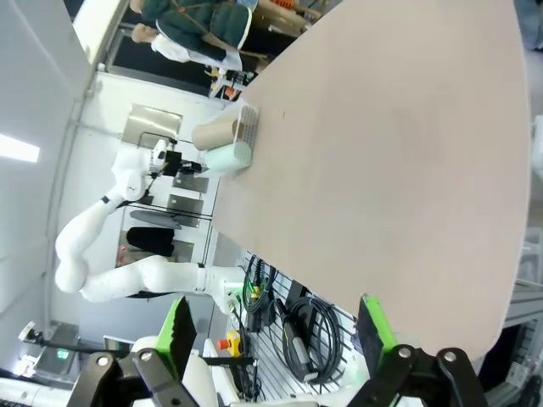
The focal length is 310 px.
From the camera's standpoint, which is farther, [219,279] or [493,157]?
[219,279]

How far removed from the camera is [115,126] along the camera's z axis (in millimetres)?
3786

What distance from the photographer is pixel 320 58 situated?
1.990 ft

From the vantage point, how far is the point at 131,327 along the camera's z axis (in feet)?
12.48

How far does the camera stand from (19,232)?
8.254ft

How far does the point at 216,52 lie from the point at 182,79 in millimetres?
2292

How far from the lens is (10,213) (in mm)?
2234

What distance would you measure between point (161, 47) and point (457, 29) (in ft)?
7.98

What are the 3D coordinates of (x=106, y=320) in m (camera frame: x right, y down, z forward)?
(-2.306, 1.457, 3.672)

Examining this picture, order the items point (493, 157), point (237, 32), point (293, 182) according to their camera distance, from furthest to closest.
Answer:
point (237, 32), point (293, 182), point (493, 157)

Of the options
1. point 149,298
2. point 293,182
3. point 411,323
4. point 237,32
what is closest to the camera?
point 411,323

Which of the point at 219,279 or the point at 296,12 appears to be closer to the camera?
the point at 219,279

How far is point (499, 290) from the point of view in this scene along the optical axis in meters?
0.21

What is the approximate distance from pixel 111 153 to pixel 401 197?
426.4cm

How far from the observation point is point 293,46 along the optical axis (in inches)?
30.24

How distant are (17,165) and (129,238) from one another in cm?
186.3

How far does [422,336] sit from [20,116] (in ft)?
10.28

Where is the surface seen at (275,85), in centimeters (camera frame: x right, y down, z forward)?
(0.6, -37.8, 84.6)

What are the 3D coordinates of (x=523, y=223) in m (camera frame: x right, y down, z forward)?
(0.212, 0.007, 0.200)

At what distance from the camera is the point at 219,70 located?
9.894 ft

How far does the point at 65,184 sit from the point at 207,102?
7.724ft

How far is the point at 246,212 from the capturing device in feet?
2.84

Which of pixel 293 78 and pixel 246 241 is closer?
pixel 293 78
